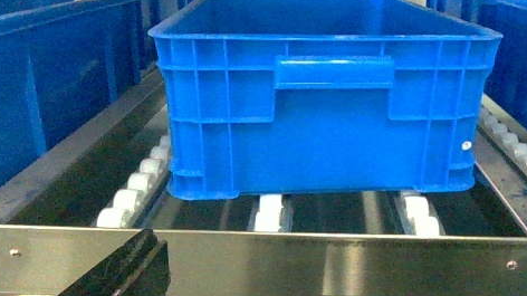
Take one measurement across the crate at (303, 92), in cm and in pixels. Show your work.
True size ≈ 28.7 cm
Edge pixels: (166, 97), (481, 87)
Apparent size = √((481 - 166)² + (97 - 87)²) = 315 px
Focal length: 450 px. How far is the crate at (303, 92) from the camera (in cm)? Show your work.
Distance = focal length × true size / apparent size = 450 × 28.7 / 315 = 41.0 cm
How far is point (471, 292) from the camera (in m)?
0.379
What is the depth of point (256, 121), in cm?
40.2
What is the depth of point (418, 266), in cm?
36.7
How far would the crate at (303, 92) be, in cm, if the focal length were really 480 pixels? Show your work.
Distance = focal length × true size / apparent size = 480 × 28.7 / 315 = 43.7 cm
